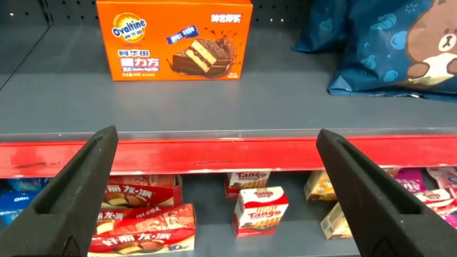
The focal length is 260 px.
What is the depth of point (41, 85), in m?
0.33
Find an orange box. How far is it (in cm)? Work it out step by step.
Position in the image: (175, 40)
Endpoints: (104, 40), (246, 40)
Span in the image = 246 - 104 = 142 px
Actual span ≈ 16.3 cm
Distance = focal length * actual span / span in the image = 260 * 16.3 / 142 = 29.8 cm
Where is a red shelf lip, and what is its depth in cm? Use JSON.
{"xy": [181, 156], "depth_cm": 28.5}
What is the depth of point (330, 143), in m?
0.11
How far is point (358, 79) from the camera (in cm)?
33.3
